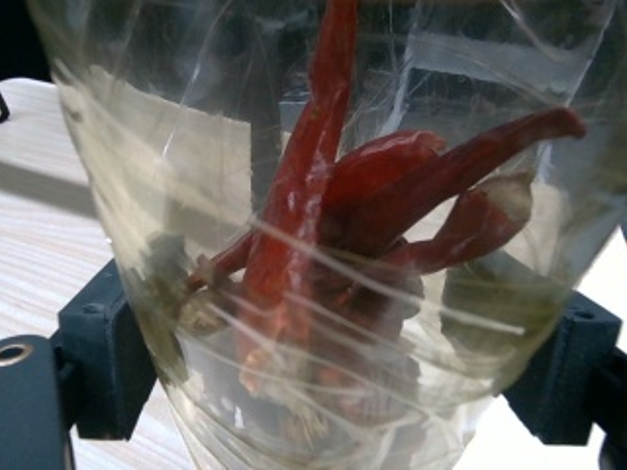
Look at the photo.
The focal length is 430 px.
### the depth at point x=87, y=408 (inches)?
2.7 in.

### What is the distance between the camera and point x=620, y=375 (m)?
0.073 m.

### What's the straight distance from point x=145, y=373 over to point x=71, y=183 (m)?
0.395 m.

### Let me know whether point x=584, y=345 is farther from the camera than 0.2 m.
No.

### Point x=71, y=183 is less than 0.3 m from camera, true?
No.

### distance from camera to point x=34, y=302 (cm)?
29.1 cm.

